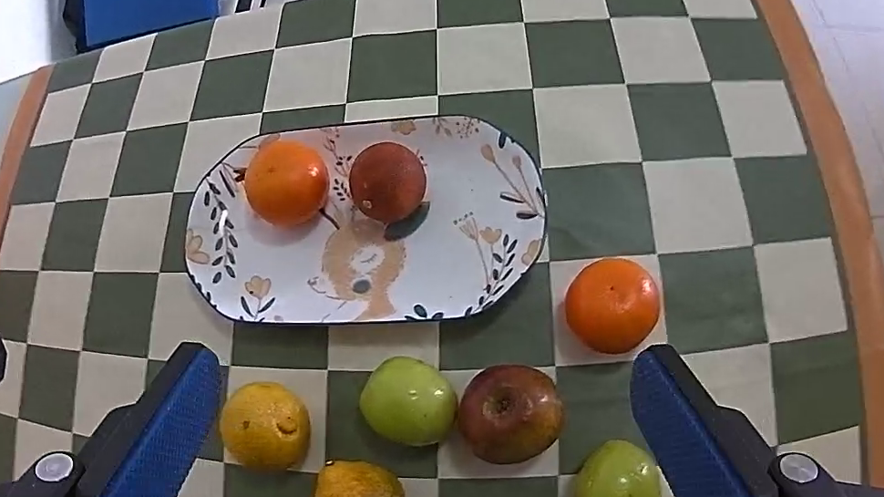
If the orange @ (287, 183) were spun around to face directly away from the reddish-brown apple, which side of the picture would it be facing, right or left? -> left
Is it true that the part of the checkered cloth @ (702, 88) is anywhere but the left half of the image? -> yes
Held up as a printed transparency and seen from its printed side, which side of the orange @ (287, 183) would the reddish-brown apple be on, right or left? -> right
